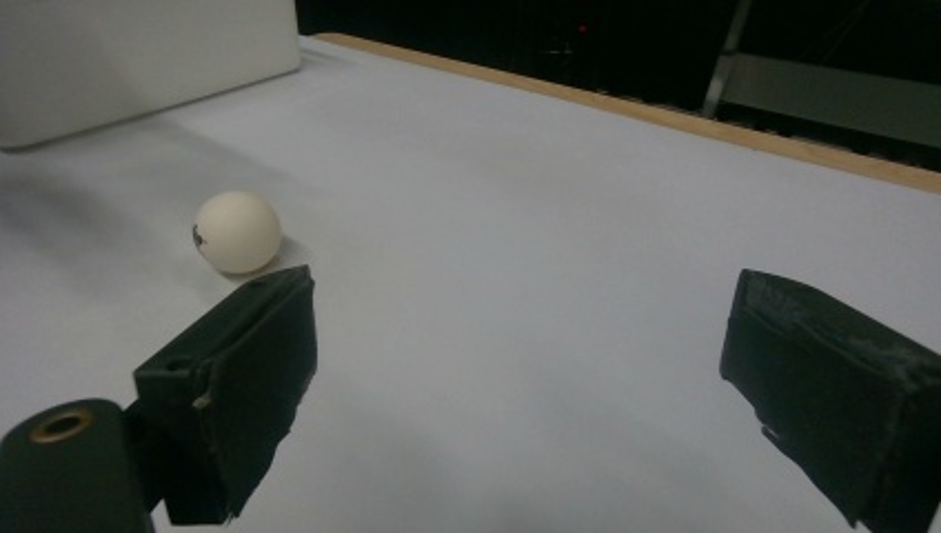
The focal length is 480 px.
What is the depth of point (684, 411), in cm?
18.5
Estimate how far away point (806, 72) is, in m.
1.405
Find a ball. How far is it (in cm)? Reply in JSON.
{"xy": [238, 234], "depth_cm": 22.0}
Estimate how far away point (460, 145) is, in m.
0.366
